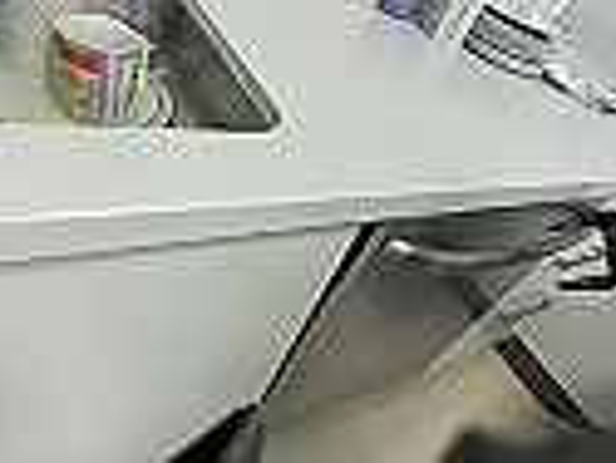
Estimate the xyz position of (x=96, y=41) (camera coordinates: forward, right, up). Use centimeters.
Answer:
(56.4, -26.2, 23.5)

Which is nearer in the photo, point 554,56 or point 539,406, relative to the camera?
point 554,56

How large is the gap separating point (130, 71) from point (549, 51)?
38.01 inches

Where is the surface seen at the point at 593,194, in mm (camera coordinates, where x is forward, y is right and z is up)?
(758, 497, 64)

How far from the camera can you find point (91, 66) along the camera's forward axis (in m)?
0.52

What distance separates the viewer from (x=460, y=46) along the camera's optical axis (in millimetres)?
1039

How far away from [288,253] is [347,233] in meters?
0.08

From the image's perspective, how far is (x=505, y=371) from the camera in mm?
1613

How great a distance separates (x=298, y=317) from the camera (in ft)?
2.17

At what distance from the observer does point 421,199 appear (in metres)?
0.51

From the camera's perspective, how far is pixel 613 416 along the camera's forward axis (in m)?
1.36

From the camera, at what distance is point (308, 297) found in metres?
0.62

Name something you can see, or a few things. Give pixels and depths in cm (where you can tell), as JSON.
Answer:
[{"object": "curved steel bar handle", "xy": [465, 258]}, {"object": "printed mug", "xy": [96, 66], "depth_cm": 52.3}]

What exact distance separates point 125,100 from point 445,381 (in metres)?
1.33

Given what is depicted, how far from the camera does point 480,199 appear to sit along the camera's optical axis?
57.3cm

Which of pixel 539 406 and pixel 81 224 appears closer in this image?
pixel 81 224

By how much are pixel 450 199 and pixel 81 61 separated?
45.9 cm

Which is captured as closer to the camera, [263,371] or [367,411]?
[263,371]
